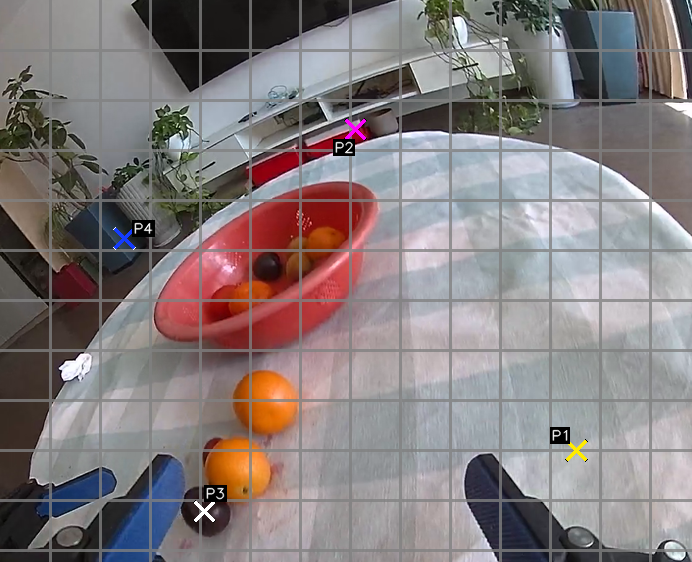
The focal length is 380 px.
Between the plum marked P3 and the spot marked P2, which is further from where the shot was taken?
The spot marked P2
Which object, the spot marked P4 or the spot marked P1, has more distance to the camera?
The spot marked P4
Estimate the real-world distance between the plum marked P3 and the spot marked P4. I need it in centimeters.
266 centimeters
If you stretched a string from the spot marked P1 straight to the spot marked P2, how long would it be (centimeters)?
211 centimeters
